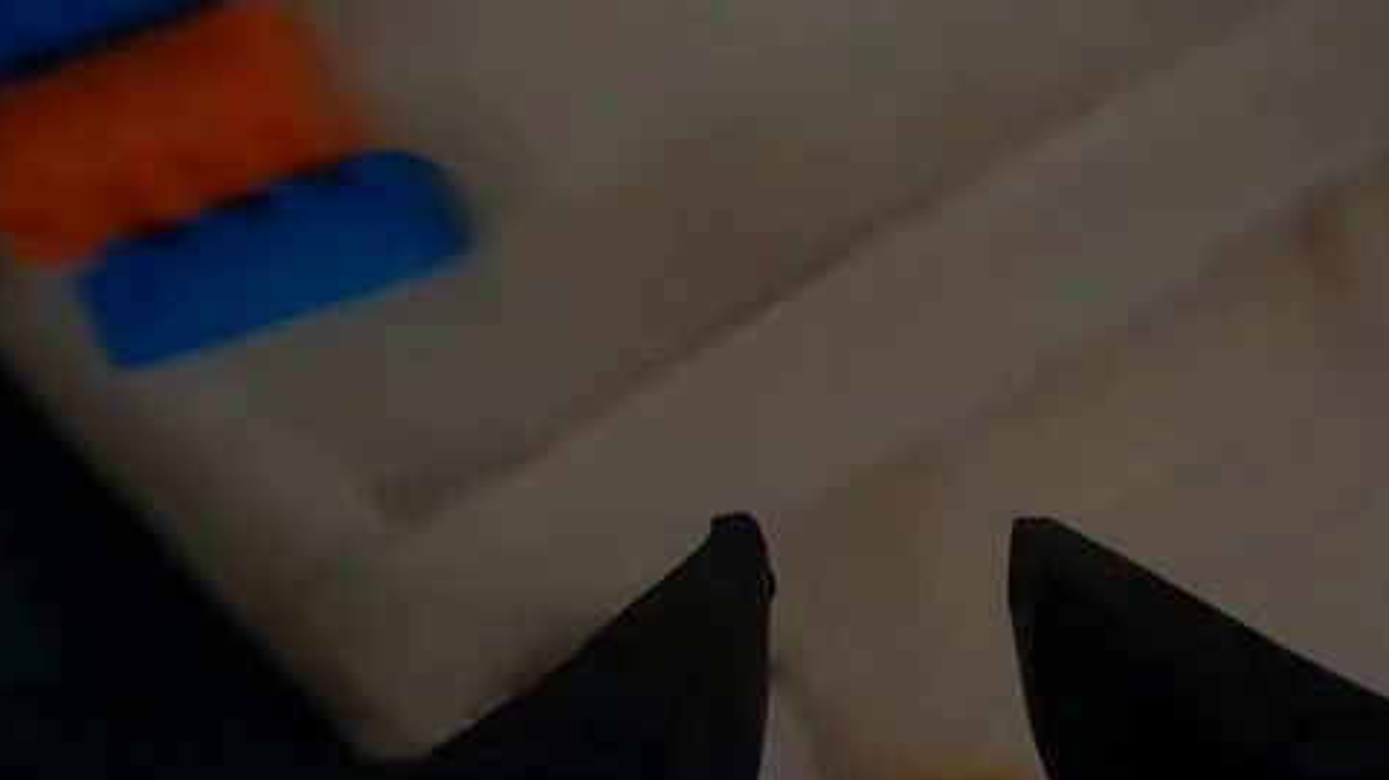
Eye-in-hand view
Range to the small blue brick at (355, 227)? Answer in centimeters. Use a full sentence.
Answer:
From the lens, the small blue brick at (355, 227) is about 17.4 cm away.
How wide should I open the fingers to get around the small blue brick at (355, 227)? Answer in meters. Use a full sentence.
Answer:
Side to side, the width of the small blue brick at (355, 227) is about 0.023 m.
